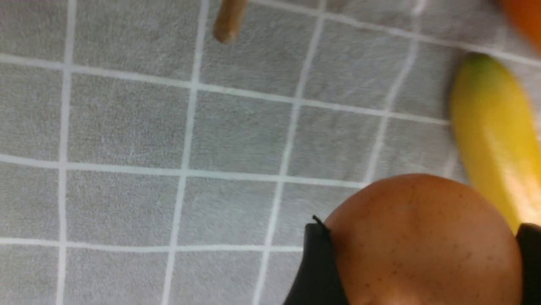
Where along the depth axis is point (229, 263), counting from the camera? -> around 7.7 in
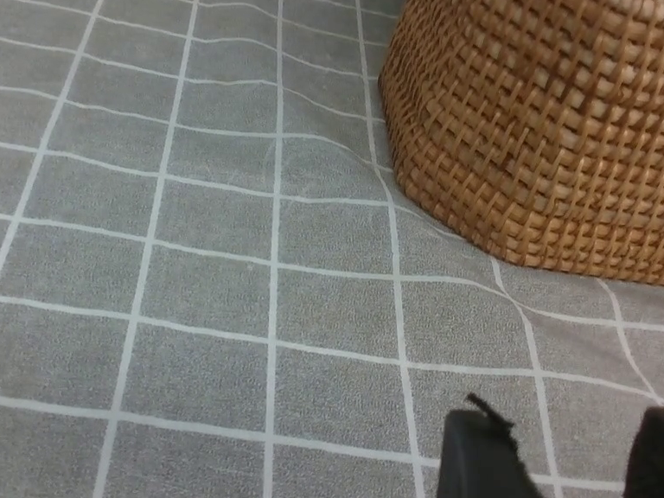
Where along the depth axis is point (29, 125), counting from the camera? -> around 12.3 in
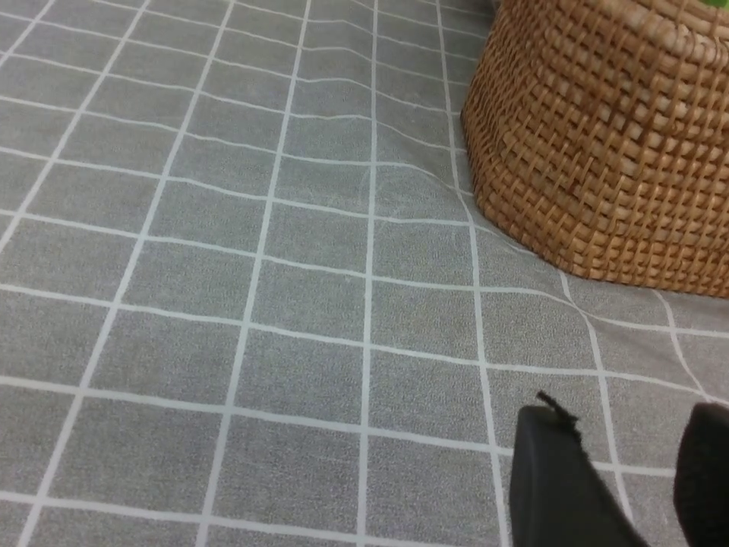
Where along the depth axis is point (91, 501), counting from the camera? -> around 7.9 in
